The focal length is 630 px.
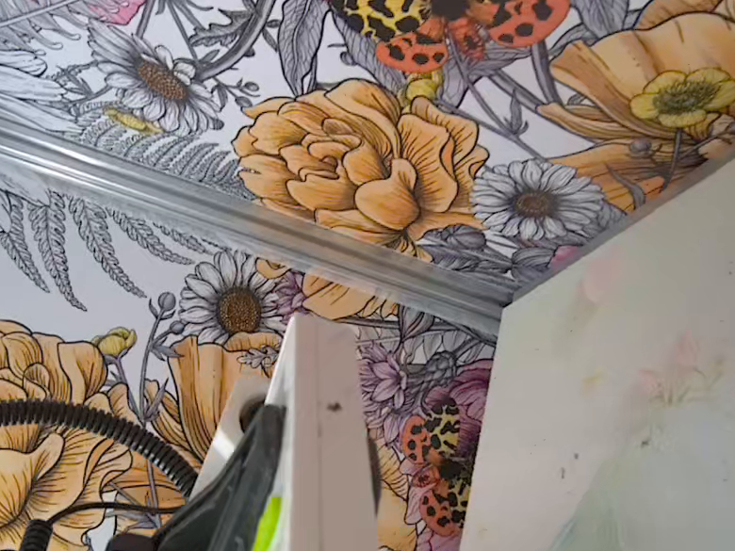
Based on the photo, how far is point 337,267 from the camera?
774 millimetres

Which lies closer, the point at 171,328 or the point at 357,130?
the point at 357,130

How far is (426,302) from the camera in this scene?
79.1 centimetres

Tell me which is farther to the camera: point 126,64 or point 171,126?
point 171,126

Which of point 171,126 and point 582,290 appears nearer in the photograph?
point 582,290

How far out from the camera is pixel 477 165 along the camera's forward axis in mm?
604

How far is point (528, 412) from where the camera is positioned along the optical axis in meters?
0.620

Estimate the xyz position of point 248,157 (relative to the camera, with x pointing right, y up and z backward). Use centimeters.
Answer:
(-12.7, 10.8, -67.8)

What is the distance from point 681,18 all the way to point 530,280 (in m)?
0.363

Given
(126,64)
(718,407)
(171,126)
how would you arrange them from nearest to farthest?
(718,407) < (126,64) < (171,126)

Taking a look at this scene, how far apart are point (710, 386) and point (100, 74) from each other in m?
0.555

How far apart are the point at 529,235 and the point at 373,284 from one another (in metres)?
0.189

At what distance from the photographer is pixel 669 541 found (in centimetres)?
39.4

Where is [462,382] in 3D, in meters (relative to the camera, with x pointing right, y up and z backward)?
(0.114, -0.129, -0.782)

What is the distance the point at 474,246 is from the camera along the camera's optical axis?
72.8cm

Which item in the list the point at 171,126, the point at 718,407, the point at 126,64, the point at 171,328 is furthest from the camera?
the point at 171,328

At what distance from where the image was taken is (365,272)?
0.778m

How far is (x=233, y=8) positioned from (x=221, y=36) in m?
0.033

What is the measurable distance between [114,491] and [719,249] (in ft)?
1.906

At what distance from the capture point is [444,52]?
497 mm

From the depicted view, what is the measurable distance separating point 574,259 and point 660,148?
137mm

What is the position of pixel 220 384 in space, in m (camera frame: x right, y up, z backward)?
(-0.169, -0.120, -0.701)

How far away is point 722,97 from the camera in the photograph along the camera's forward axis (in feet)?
1.577
